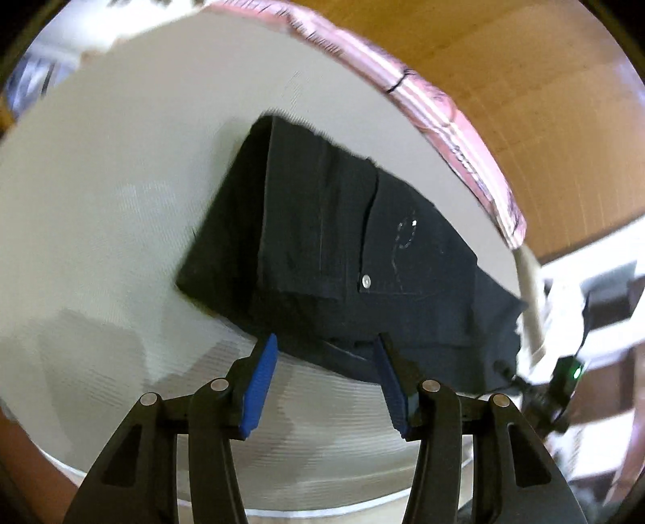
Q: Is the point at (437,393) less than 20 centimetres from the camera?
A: yes
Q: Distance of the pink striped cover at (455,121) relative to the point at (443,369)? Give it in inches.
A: 19.4 inches
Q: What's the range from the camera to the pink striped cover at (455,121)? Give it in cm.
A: 41.4 centimetres
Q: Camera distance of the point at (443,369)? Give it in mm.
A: 272 millimetres
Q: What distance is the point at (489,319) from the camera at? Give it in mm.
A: 399 millimetres
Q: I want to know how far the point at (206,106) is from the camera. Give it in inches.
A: 7.2 inches
